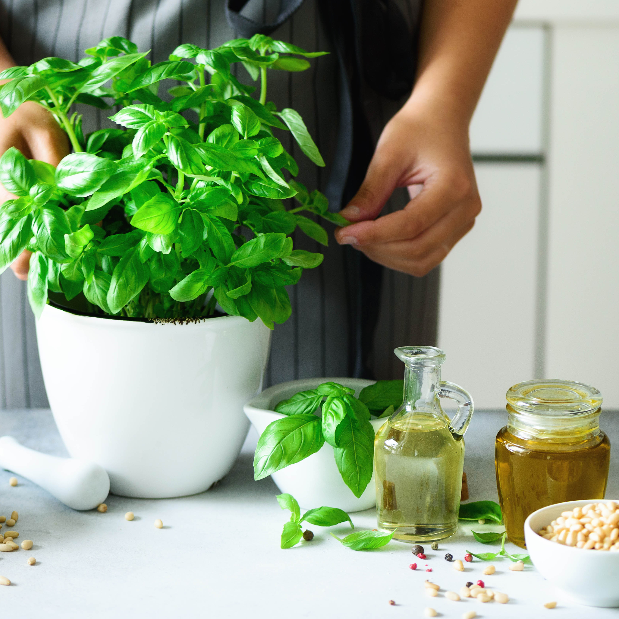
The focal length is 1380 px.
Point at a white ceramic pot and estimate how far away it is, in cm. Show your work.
Pixel: (152, 395)
Opposite edges: (42, 376), (242, 413)
Apparent span = √((242 − 42)² + (413 − 376)²) = 203 px
True span ≈ 15.8 cm
Distance from the camera = focal length × true span / apparent span = 1380 × 15.8 / 203 = 107.4 cm
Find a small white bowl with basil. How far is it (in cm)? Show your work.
Pixel: (309, 444)
Opposite edges: (256, 477), (401, 387)
Apparent span = √((401 − 256)² + (477 − 387)²) = 171 px
True span ≈ 12.9 cm
Distance from the camera = focal length × true span / apparent span = 1380 × 12.9 / 171 = 104.1 cm
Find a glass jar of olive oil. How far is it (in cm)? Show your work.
Pixel: (548, 449)
Opposite edges: (517, 542), (570, 381)
Apparent span = √((570 − 517)² + (542 − 381)²) = 169 px
True span ≈ 11.9 cm
Distance from the camera = focal length × true span / apparent span = 1380 × 11.9 / 169 = 97.2 cm
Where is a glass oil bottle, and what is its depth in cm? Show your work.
Pixel: (421, 452)
Opposite edges: (414, 540), (429, 346)
Apparent span = √((429 − 414)² + (540 − 346)²) = 195 px
True span ≈ 14.2 cm
Distance from the camera = focal length × true span / apparent span = 1380 × 14.2 / 195 = 100.5 cm
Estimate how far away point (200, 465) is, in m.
1.094
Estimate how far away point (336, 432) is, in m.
1.001
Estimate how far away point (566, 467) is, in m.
0.967
